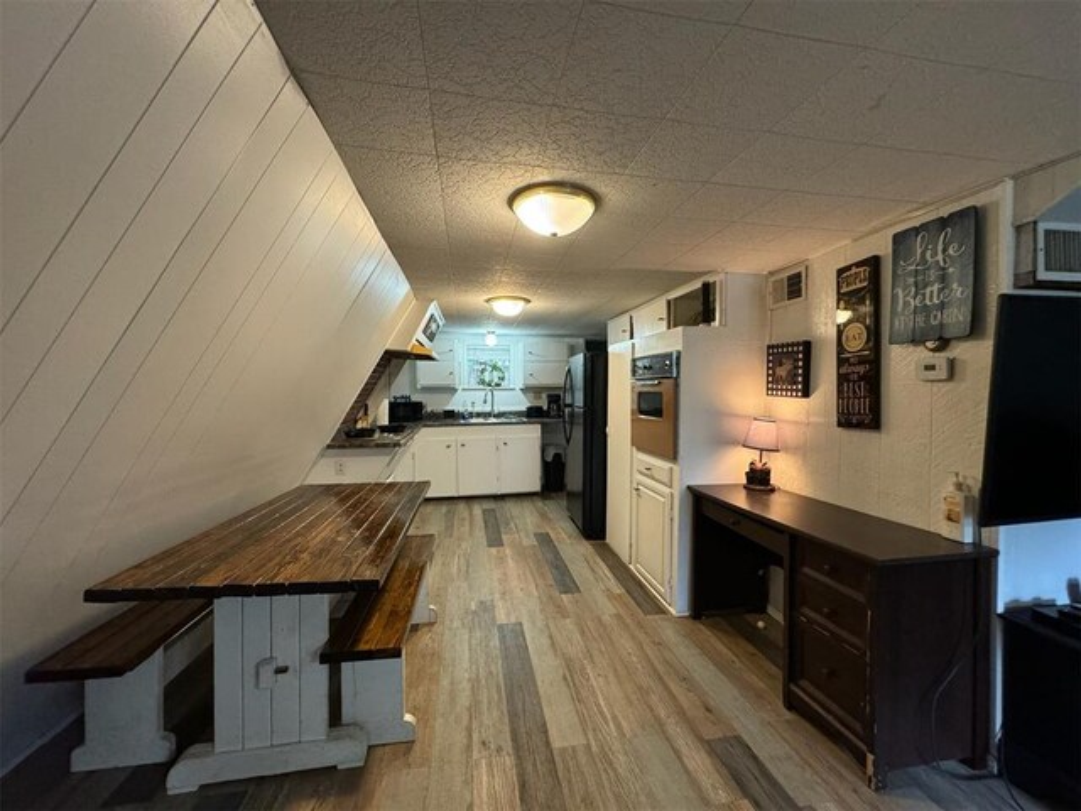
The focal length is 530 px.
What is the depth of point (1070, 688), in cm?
178.0
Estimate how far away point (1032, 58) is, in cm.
142.4
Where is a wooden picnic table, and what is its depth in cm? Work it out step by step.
Pixel: (277, 620)
Endpoints: (217, 779), (328, 485)
Apparent size = √((328 - 217)² + (779 - 485)²) = 314 px
Real size ≈ 114.4 cm
Depth = focal length × real size / apparent size = 530 × 114.4 / 314 = 193.1 cm
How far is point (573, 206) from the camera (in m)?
2.058
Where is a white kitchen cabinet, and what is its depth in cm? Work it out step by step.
Pixel: (619, 450)
Endpoints: (624, 561), (629, 321)
Apparent size = √((629 - 624)² + (561 - 321)²) = 240 px
Real size ≈ 175.7 cm
Depth = focal length × real size / apparent size = 530 × 175.7 / 240 = 388.0 cm
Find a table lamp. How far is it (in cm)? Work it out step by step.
Pixel: (760, 445)
Endpoints: (759, 489), (762, 418)
Apparent size = √((762 - 759)² + (489 - 418)²) = 71 px
Real size ≈ 38.7 cm
Depth = focal length × real size / apparent size = 530 × 38.7 / 71 = 288.9 cm
